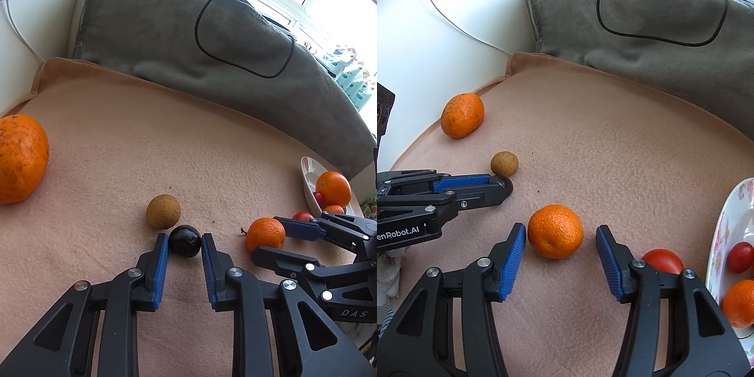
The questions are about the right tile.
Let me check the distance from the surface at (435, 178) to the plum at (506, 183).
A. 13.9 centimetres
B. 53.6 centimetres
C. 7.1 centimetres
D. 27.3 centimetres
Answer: C
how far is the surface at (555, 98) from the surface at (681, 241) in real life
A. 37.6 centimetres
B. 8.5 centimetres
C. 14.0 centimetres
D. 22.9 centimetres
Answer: D
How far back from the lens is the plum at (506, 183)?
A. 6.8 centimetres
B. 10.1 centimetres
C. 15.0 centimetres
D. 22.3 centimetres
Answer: C
